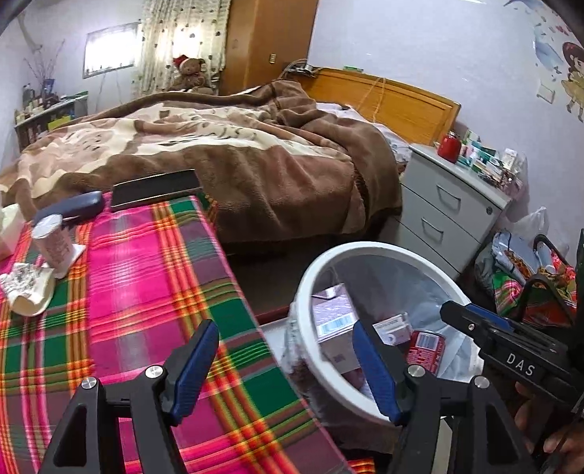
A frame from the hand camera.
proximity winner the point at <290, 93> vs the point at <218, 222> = The point at <218, 222>.
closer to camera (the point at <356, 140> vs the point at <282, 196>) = The point at <282, 196>.
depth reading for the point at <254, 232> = 62.9 cm.
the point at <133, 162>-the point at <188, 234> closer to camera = The point at <188, 234>.
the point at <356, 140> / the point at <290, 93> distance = 89.1 cm.
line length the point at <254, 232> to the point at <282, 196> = 11.9 cm.
